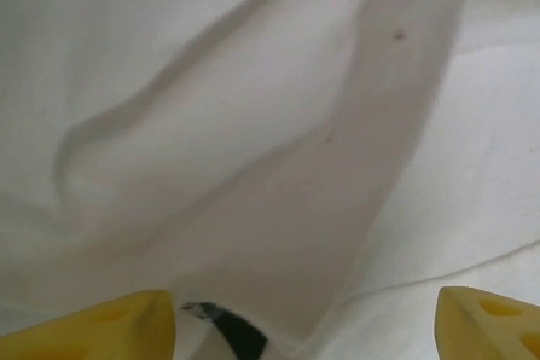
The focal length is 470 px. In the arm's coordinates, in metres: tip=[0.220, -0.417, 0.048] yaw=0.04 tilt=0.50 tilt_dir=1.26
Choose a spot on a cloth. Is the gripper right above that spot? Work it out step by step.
Cloth: at (301, 88)
Where the gripper would land: (284, 271)
Error right in the picture ~ 0.006 m
Error up in the picture ~ 0.048 m
Picture right, in the arm's axes = (cos(yaw), sin(yaw)) = (cos(0.04), sin(0.04)) = (0.999, 0.040)
Picture up, in the arm's axes = (-sin(yaw), cos(yaw)) = (-0.040, 0.999)
Move = error right * picture right + error up * picture up = 0.006 * (0.999, 0.040) + 0.048 * (-0.040, 0.999) = (0.004, 0.048) m
New position = tip + move = (0.220, -0.417) + (0.004, 0.048) = (0.224, -0.369) m
Length of the move = sqrt(0.004**2 + 0.048**2) = 0.048 m
Lined up (within 0.02 m)? 0.048 >= 0.02, so no
